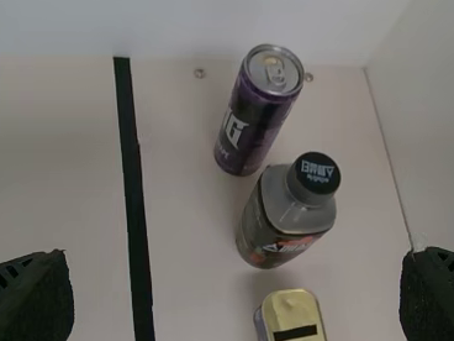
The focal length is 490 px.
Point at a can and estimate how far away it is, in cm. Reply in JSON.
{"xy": [268, 83], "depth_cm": 41.3}
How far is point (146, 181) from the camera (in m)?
0.514
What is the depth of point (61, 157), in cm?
49.8
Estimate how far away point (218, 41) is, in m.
0.564
